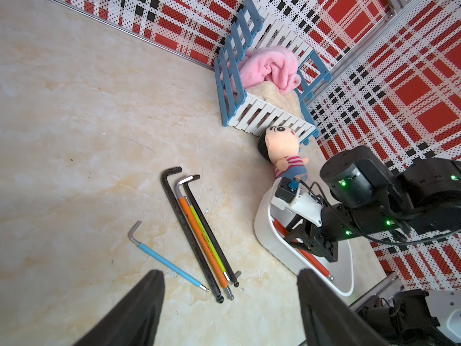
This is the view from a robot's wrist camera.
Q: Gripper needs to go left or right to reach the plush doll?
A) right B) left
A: A
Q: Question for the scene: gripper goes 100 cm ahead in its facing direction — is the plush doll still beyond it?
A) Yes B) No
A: B
